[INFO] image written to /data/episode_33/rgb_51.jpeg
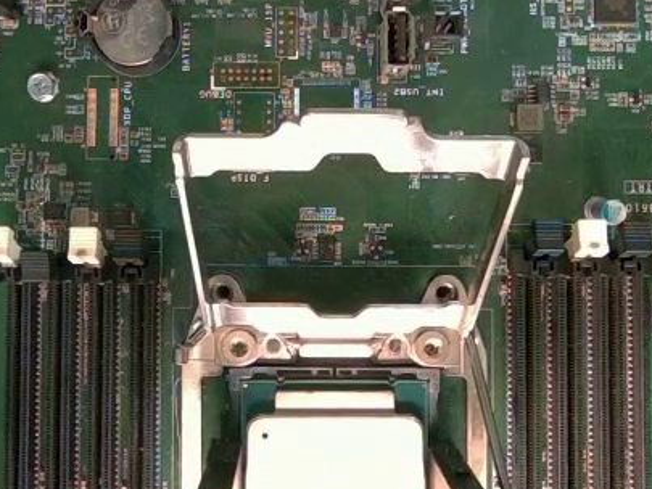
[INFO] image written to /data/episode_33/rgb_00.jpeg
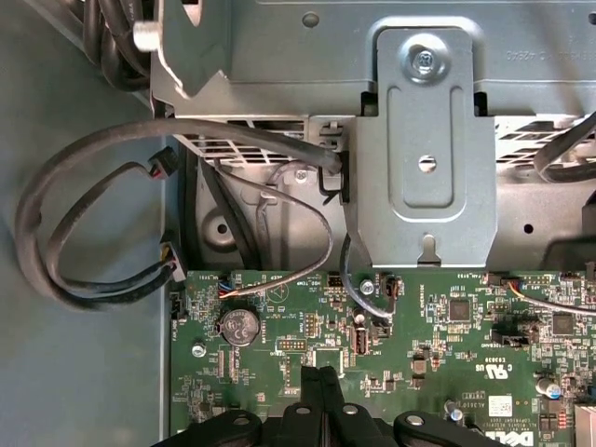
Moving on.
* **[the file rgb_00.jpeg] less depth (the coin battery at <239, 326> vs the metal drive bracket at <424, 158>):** The metal drive bracket.
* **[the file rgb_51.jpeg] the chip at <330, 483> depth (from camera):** 154 mm.
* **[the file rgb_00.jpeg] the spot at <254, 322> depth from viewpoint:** 201 mm.
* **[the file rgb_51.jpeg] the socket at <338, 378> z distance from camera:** 157 mm.
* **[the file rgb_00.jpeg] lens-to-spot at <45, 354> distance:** 110 mm.
